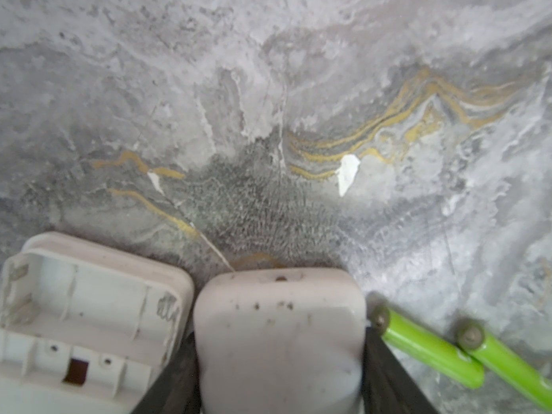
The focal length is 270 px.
1. Lining up with the white casing at [94, 304] — what's the left/right and up/down move for the gripper?
Options: 6.0 centimetres to the left; 1.8 centimetres up | 6.0 centimetres to the right; 1.8 centimetres up
6.0 centimetres to the left; 1.8 centimetres up
2. Does the lime green battery at [400, 332] appear on the right-hand side relative to the gripper?
Options: Yes | No
Yes
3. please estimate depth for the lime green battery at [400, 332]
Options: 5.1 centimetres | 16.9 centimetres | 9.2 centimetres
9.2 centimetres
4. Give the up/down error between the gripper's forward axis and the lime green battery at [400, 332], measured in the wrist camera view.
0.6 centimetres up.
